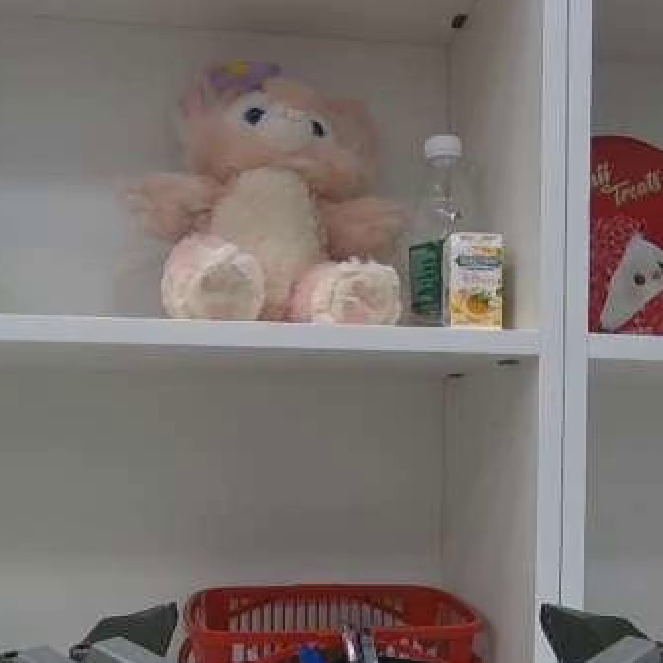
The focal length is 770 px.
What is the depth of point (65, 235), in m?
0.724
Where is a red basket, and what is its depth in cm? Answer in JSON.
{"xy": [239, 614], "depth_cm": 73.9}
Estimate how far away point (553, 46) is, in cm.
54.7
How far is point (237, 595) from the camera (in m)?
0.738
